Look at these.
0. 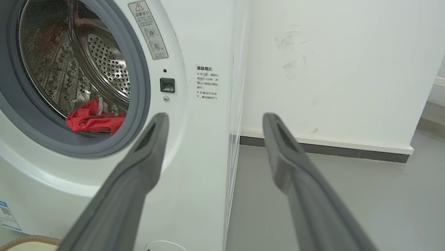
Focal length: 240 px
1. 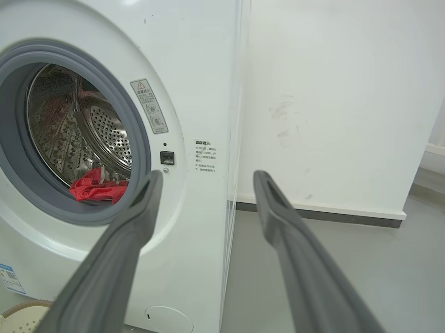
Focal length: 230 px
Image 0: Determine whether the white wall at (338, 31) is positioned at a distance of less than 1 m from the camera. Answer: yep
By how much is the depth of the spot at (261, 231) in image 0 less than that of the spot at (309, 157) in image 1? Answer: 0.215 m
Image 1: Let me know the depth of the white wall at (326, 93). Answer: roughly 0.832 m
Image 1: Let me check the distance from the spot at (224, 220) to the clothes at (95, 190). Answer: roughly 0.285 m
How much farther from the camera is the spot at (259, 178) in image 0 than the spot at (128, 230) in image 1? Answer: 0.830 m
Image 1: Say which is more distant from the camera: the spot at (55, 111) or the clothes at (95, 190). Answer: the spot at (55, 111)
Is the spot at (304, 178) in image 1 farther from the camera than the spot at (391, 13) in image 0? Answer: yep
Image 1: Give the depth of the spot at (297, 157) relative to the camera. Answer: roughly 0.935 m
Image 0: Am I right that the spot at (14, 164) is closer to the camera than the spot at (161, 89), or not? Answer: nope
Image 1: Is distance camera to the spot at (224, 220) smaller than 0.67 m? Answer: yep
